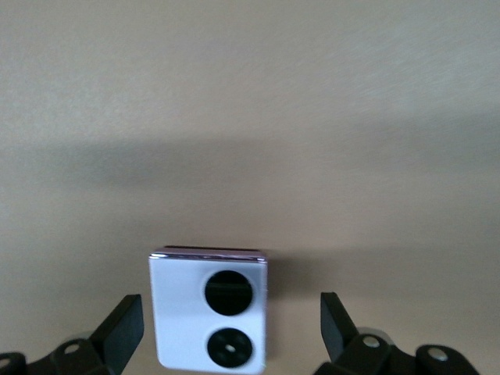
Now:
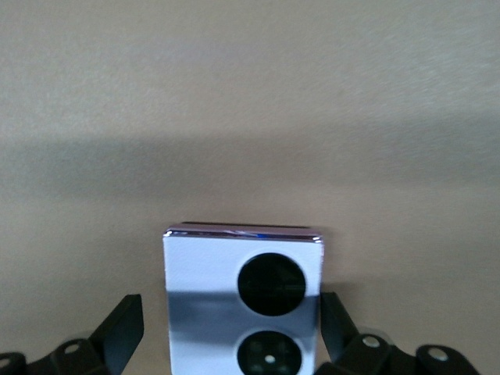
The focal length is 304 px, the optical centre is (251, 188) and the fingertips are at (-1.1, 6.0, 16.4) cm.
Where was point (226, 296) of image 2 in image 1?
[196, 302]
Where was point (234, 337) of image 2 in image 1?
[203, 333]
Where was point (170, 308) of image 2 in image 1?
[156, 312]
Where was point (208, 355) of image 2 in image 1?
[185, 346]
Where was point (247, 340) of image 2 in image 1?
[213, 334]
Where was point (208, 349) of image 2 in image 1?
[184, 342]
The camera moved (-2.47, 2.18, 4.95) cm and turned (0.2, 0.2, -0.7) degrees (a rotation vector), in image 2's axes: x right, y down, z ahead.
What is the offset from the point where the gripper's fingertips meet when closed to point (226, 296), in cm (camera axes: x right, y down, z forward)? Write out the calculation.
Match in image 1: (196, 302)
Lens distortion: small
With the camera's turn undone = (196, 302) rotated by (-0.2, -0.2, 0.7) degrees = (193, 303)
Shift in x = 193 - 226 = -33 px
Pixels from centre = 193 - 251 = -58 px
Depth = (focal length * move right - pixels from centre * move ahead) / shift = (304 * (-2.47) - (-58) * 4.95) / (-33) = (-750.88 - (-287.1)) / (-33) = -463.78 / (-33) = 14.1 cm
Right of the camera = (x - centre x) * depth / focal length = (226 - 251) * 14.1 / 304 = -1.2 cm
Down from the camera = (y - centre y) * depth / focal length = (296 - 188) * 14.1 / 304 = 5.0 cm
From the fingertips = (right, down, depth) - fingertips = (-1.2, 5.0, 14.1) - (-1.1, 6.0, 16.4) = (-0.1, -1.0, -2.3) cm
Would the fingertips close on that exact spot? maybe
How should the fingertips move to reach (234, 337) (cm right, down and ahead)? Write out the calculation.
Match in image 1: (203, 333)
Lens distortion: small
With the camera's turn undone = (203, 333) rotated by (-0.2, -0.2, 0.7) degrees = (200, 334)
Shift in x = 200 - 234 = -34 px
Pixels from centre = 200 - 251 = -51 px
Depth = (focal length * move right - pixels from centre * move ahead) / shift = (304 * (-2.47) - (-51) * 4.95) / (-34) = (-750.88 - (-252.45)) / (-34) = -498.43 / (-34) = 14.7 cm
Right of the camera = (x - centre x) * depth / focal length = (234 - 251) * 14.7 / 304 = -0.8 cm
Down from the camera = (y - centre y) * depth / focal length = (337 - 188) * 14.7 / 304 = 7.2 cm
From the fingertips = (right, down, depth) - fingertips = (-0.8, 7.2, 14.7) - (-1.1, 6.0, 16.4) = (0.3, 1.2, -1.7) cm
Would the fingertips close on that exact spot? maybe
